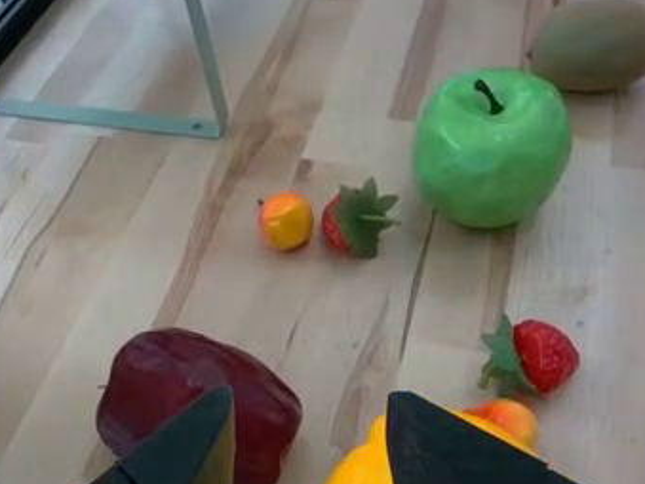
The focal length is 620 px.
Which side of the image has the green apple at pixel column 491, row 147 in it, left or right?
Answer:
right
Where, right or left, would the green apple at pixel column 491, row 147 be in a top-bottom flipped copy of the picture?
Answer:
right
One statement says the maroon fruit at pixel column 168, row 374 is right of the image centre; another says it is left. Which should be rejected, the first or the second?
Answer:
the first
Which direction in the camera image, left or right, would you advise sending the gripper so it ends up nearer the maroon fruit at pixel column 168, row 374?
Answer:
left
